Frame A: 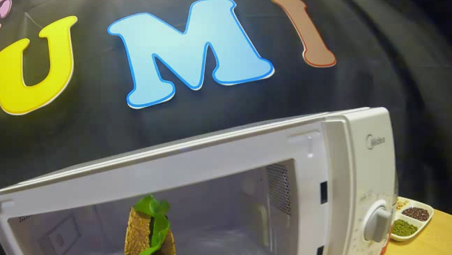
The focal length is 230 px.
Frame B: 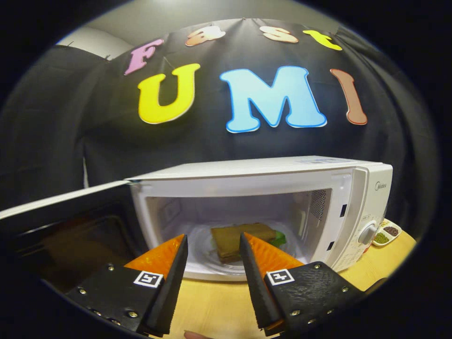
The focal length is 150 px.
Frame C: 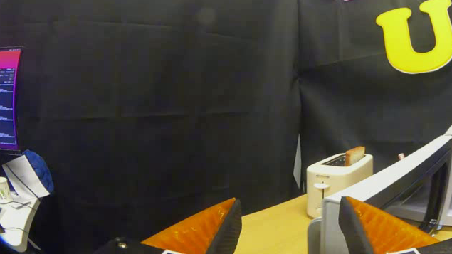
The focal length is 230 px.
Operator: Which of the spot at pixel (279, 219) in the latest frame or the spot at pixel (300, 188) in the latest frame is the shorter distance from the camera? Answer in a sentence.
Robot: When the spot at pixel (279, 219) in the latest frame and the spot at pixel (300, 188) in the latest frame are compared by distance to the camera, the closer is the spot at pixel (279, 219) in the latest frame.
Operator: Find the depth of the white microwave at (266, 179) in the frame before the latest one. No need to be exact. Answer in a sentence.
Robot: The white microwave at (266, 179) in the frame before the latest one appears at a camera distance of 162 mm.
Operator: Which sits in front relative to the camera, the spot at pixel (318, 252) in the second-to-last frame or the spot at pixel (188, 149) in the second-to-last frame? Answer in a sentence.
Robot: Out of the spot at pixel (318, 252) in the second-to-last frame and the spot at pixel (188, 149) in the second-to-last frame, closest to the camera is the spot at pixel (318, 252) in the second-to-last frame.
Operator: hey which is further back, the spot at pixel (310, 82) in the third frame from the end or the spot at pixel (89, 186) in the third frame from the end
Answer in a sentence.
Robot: Seen from the camera, of the spot at pixel (310, 82) in the third frame from the end and the spot at pixel (89, 186) in the third frame from the end the further one is the spot at pixel (310, 82) in the third frame from the end.
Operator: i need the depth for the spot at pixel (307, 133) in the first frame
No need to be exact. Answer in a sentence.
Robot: The spot at pixel (307, 133) in the first frame lies at roughly 180 mm from the camera.
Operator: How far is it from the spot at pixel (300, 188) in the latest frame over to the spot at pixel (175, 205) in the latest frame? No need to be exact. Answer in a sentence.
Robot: The straight-line distance between the spot at pixel (300, 188) in the latest frame and the spot at pixel (175, 205) in the latest frame is 605 mm.
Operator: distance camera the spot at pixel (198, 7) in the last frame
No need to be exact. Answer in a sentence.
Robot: Judging by eye, the spot at pixel (198, 7) in the last frame is 853 mm from the camera.
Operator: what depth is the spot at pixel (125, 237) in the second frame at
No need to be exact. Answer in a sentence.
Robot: The depth of the spot at pixel (125, 237) in the second frame is 158 mm.
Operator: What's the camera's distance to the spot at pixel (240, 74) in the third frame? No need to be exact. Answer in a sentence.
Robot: Judging by eye, the spot at pixel (240, 74) in the third frame is 938 mm from the camera.
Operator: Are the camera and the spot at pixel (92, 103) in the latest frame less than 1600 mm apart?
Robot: yes
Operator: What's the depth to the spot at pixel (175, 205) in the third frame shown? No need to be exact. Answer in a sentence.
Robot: Looking through the camera, the spot at pixel (175, 205) in the third frame shown is about 842 mm away.
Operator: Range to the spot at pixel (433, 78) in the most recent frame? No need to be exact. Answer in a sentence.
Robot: The spot at pixel (433, 78) in the most recent frame lies at roughly 500 mm from the camera.
